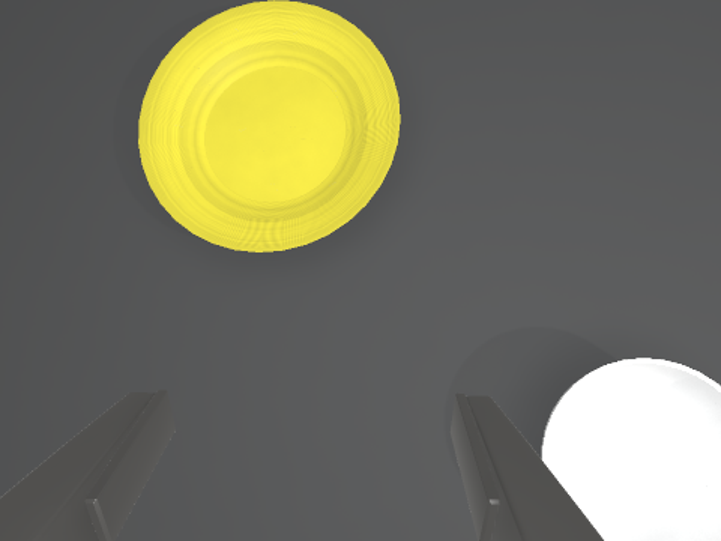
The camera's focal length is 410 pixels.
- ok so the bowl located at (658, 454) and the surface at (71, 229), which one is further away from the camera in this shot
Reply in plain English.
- In terms of distance to the camera, between the bowl located at (658, 454) and the surface at (71, 229) the larger belongs to the surface at (71, 229).
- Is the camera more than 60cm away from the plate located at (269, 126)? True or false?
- false
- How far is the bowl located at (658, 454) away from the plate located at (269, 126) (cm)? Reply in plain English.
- The real-world distance between the bowl located at (658, 454) and the plate located at (269, 126) is approximately 38.3cm.
